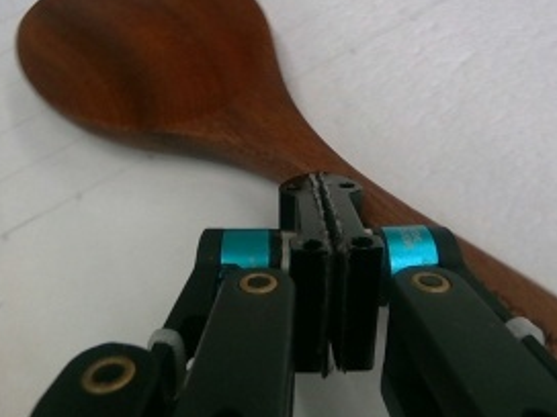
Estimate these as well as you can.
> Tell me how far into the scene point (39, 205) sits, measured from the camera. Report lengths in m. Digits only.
0.130
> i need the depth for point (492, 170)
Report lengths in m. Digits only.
0.115
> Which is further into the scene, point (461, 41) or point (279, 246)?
point (461, 41)
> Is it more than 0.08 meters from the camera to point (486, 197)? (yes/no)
yes
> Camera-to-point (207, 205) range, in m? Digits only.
0.122
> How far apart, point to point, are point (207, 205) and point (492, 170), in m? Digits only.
0.075
